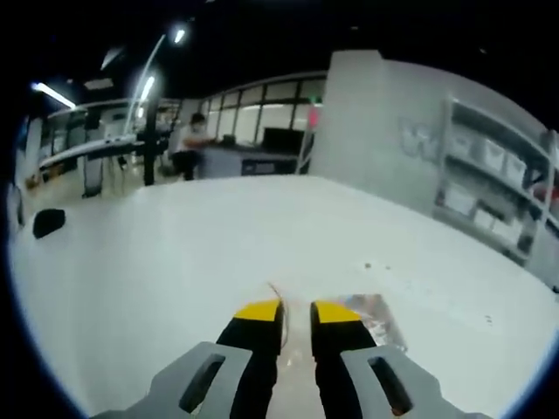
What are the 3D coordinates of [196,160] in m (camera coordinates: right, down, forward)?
(-1.337, -0.791, 2.275)

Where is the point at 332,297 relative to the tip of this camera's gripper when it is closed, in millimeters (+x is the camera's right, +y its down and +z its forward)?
(30, 28, 46)

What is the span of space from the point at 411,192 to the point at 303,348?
2.41 metres

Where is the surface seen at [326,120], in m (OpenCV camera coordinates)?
(0.474, -1.313, 2.272)

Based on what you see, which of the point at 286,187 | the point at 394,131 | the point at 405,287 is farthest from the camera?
the point at 394,131

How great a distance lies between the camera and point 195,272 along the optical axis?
165 mm

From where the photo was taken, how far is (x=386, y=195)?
2137 mm

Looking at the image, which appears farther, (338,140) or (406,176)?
(338,140)

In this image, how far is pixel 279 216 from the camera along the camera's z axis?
355 mm

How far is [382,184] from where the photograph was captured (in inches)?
84.36

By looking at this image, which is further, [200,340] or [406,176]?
[406,176]

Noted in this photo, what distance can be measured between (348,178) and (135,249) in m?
2.44

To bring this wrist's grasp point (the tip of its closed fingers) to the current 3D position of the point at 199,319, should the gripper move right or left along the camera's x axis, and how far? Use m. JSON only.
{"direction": "left", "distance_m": 0.085}

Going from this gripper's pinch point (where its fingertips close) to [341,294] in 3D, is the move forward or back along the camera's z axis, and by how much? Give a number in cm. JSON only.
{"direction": "forward", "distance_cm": 5.1}

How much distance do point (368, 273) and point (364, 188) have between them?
2260 millimetres

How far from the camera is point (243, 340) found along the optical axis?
61mm

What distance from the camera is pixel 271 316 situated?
0.08 metres

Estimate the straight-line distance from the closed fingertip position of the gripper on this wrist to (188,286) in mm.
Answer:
111

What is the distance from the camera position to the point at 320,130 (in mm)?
2346

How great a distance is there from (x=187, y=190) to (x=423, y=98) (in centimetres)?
266.5

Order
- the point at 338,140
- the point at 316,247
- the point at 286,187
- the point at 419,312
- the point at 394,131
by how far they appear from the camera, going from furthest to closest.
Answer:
the point at 338,140
the point at 394,131
the point at 286,187
the point at 316,247
the point at 419,312

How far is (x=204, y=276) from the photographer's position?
16.5 cm

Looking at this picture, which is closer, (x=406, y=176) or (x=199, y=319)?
(x=199, y=319)

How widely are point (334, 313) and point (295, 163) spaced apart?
2494 mm

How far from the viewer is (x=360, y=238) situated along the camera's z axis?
32.4 cm

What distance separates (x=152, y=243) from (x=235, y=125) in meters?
4.64

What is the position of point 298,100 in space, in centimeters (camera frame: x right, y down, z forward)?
(12.4, -220.1, 302.5)
